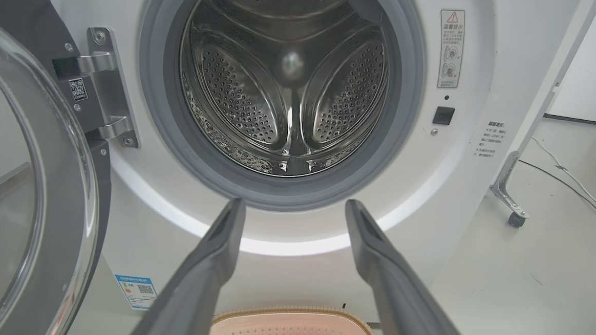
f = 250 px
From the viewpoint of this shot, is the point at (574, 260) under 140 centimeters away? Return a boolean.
True
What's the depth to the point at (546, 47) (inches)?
9.5
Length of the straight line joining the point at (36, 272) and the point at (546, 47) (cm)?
49.6
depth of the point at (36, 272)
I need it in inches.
7.2
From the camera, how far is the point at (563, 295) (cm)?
59.5
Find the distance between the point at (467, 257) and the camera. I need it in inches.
27.4
